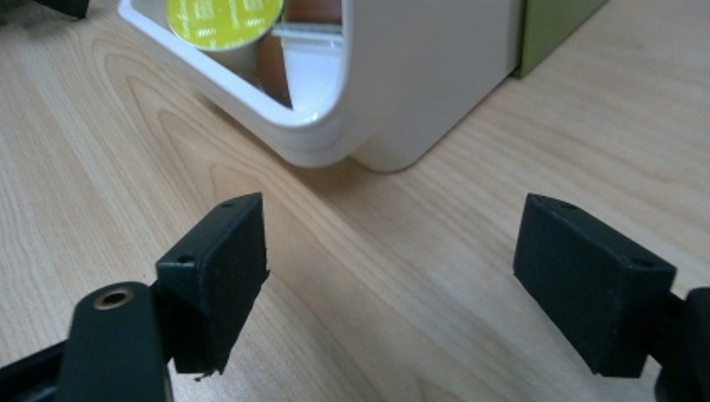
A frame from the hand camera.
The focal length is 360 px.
viewer distance to the spot at pixel [109, 158] (cm): 17.9
the spot at pixel [687, 104] range from camera (cm): 17.3
3D dist the spot at pixel [469, 369] to the spot at pixel [367, 237] (cm): 5.7
farther one between the spot at pixel [240, 352] and the spot at pixel [414, 190]: spot at pixel [414, 190]
